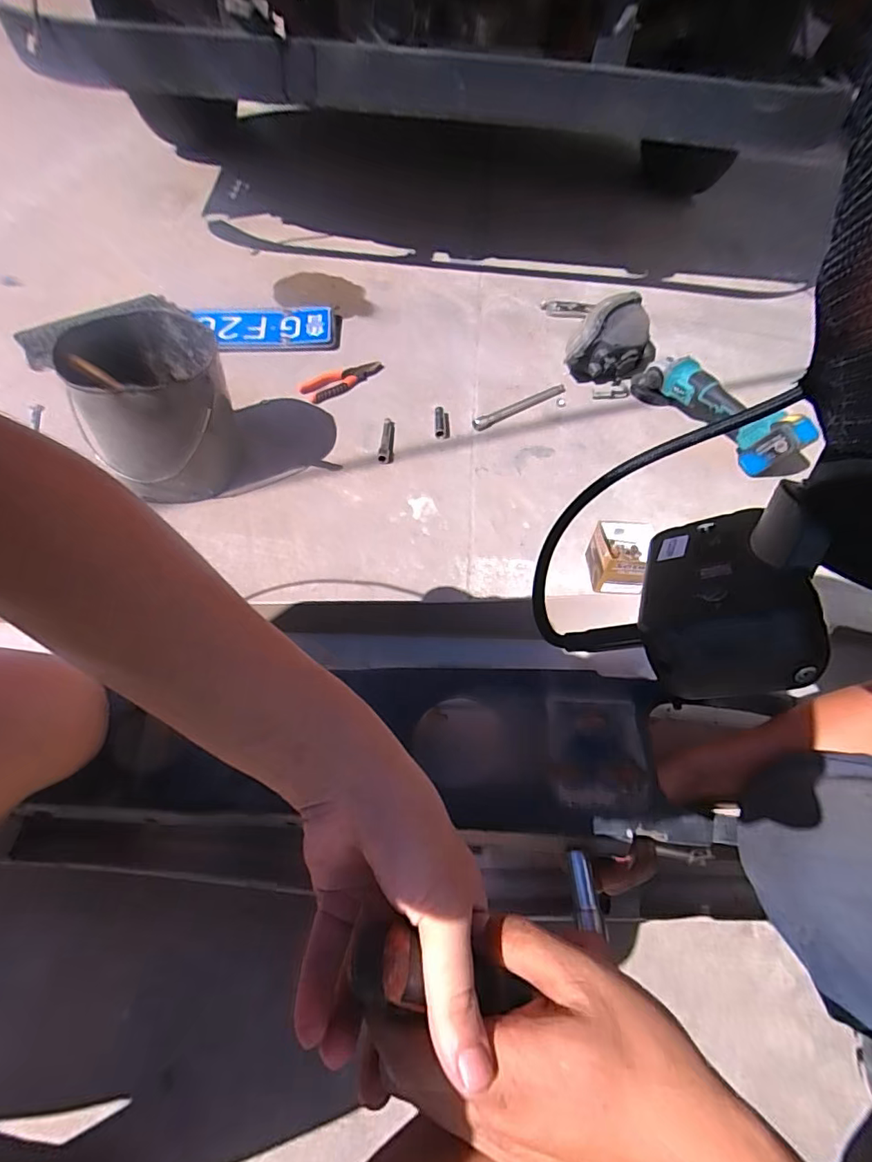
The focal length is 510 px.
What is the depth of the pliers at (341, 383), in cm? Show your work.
Edge pixels: (304, 396), (383, 364)
Physical size parallel to the image plane: about 18.6 cm
Size in pixels = sqrt((383 - 304)^2 + (396 - 364)^2) = 85 px
Distance from the camera = focal length * physical size / size in pixels = 510 * 18.6 / 85 = 111.6 cm
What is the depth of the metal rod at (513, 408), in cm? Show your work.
Edge pixels: (472, 427), (565, 388)
Physical size parallel to the image plane: about 21.2 cm
Size in pixels = sqrt((565 - 472)^2 + (427 - 388)^2) = 101 px
Distance from the camera = focal length * physical size / size in pixels = 510 * 21.2 / 101 = 107.0 cm
